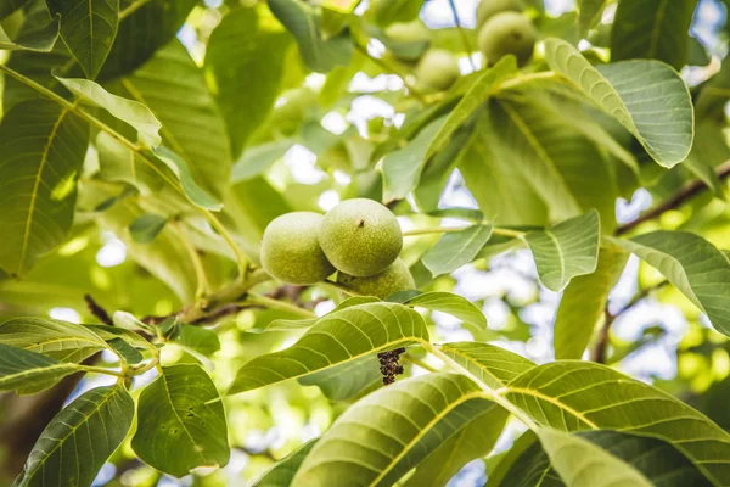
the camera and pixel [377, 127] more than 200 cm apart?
Nope

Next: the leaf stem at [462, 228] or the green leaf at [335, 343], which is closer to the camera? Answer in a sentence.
Pretty sure it's the green leaf.

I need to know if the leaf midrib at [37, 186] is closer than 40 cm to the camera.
Nope

